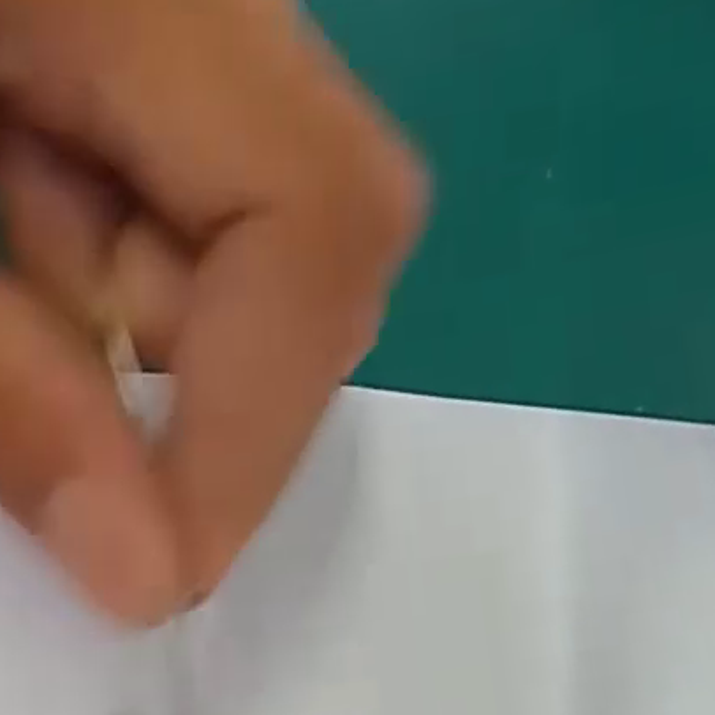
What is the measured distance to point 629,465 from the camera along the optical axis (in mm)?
200

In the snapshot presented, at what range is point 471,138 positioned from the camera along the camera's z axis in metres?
0.324

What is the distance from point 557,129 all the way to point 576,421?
0.145 meters

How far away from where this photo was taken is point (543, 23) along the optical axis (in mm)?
295

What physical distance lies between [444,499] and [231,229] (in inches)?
4.25

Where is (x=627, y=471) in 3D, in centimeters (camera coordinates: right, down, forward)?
(5.1, 2.2, 20.0)

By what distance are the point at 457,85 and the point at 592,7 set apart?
0.146ft

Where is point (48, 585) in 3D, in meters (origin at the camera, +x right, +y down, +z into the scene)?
(-0.054, 0.040, 0.181)

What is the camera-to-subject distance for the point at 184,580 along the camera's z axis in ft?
0.352

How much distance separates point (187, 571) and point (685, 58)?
25.2cm

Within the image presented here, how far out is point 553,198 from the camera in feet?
1.106

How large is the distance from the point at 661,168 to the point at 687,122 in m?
0.016

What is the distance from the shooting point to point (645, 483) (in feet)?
0.653

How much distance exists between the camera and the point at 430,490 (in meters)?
0.192

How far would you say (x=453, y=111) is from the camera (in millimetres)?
319

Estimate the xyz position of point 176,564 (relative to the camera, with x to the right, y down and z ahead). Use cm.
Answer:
(-1.9, 2.1, 10.6)

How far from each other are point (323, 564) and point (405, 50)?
0.173 metres

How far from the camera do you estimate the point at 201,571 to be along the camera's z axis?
0.353ft
